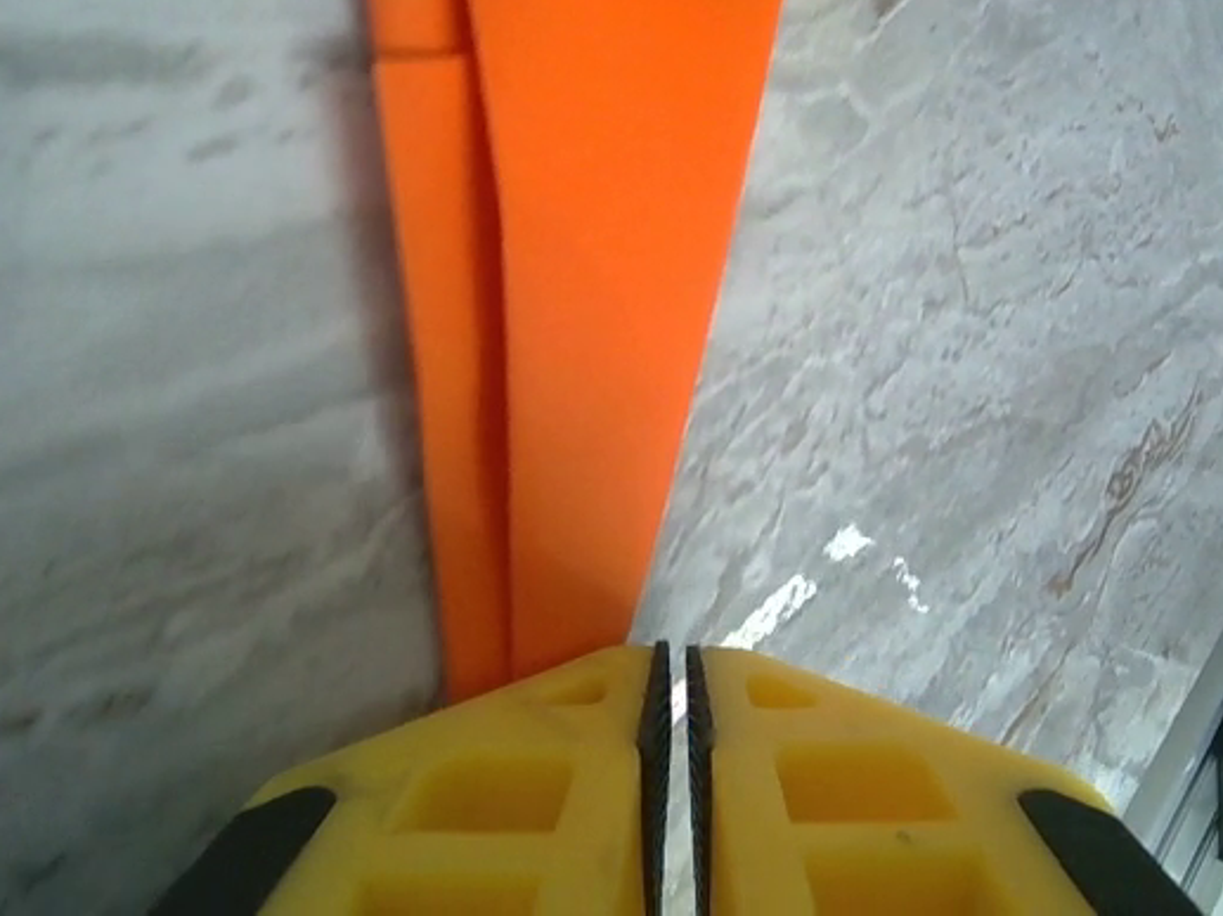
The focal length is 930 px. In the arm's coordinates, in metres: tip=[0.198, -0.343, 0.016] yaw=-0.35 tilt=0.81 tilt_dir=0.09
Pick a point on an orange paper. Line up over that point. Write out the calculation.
Orange paper: at (583, 207)
Going straight down, the gripper lands at: (634, 677)
Offset right in the image: about -0.009 m
Offset up in the image: about 0.049 m
Image right, in the arm's axes = (cos(yaw), sin(yaw)) = (cos(-0.35), sin(-0.35)) = (0.939, -0.343)
Image up, in the arm's axes = (-sin(yaw), cos(yaw)) = (0.343, 0.939)
Move = offset right * image right + offset up * image up = -0.009 * (0.939, -0.343) + 0.049 * (0.343, 0.939) = (0.008, 0.049) m
Goal = tip + move = (0.198, -0.343) + (0.008, 0.049) = (0.206, -0.294) m
Length of the move = sqrt(0.008^2 + 0.049^2) = 0.050 m
Already lined up (within 0.02 m)? 0.050 >= 0.02, so no
